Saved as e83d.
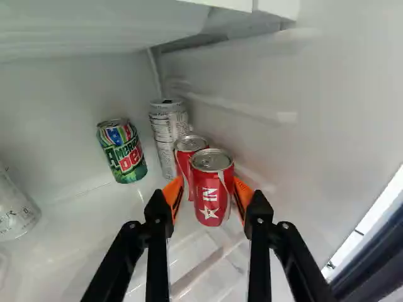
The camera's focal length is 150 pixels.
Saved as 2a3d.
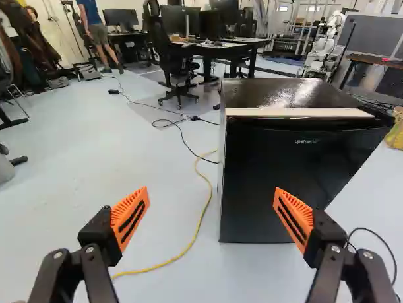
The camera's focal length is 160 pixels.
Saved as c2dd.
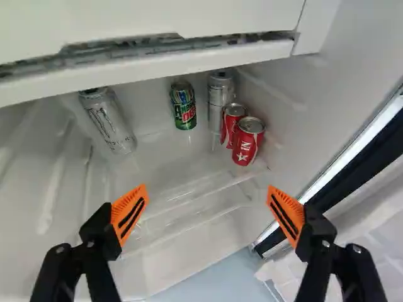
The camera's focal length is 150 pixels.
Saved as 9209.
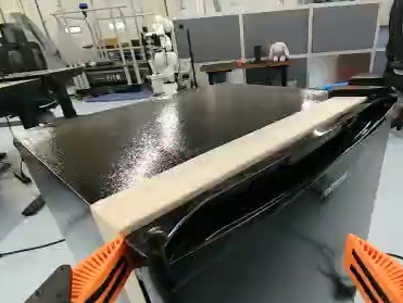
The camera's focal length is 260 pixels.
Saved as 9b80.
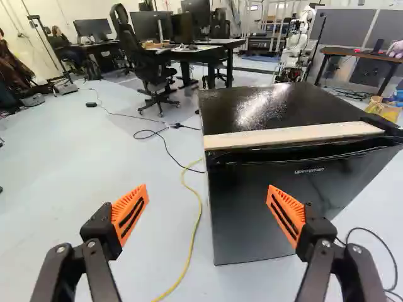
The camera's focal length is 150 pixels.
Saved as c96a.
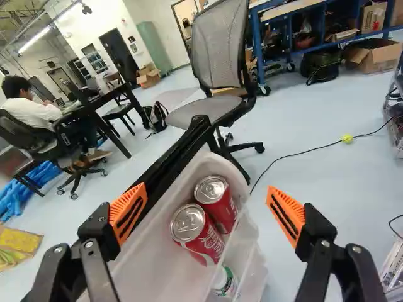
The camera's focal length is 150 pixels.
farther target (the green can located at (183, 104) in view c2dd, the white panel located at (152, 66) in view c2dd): the green can
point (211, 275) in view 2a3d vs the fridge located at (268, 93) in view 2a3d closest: the fridge located at (268, 93) in view 2a3d
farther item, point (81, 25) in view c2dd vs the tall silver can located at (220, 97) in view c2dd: the tall silver can located at (220, 97) in view c2dd
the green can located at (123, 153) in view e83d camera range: 0.269 m
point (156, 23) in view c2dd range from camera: 0.104 m
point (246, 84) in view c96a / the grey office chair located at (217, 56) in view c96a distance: 0.274 m
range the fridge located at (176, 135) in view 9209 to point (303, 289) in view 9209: 0.256 m
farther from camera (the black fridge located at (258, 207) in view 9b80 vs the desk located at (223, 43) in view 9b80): the desk
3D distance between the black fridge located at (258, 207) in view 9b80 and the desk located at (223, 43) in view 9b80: 1.844 m
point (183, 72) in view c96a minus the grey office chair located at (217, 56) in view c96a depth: 5.105 m
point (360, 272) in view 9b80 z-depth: 0.084 m
